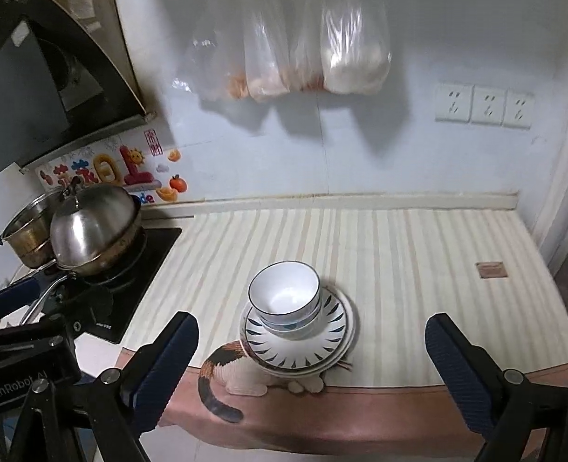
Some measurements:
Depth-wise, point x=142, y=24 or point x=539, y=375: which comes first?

Point x=539, y=375, it seems.

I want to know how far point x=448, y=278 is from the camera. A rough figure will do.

0.53 m from the camera.

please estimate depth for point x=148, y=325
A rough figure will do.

Roughly 0.59 m from the viewpoint.

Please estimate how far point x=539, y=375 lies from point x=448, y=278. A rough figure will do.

Close to 0.29 m.

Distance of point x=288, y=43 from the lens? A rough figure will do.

Roughly 0.45 m from the viewpoint.

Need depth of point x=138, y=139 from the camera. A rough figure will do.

The depth is 0.74 m.

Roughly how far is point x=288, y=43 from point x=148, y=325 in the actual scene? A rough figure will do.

My estimate is 0.65 m.

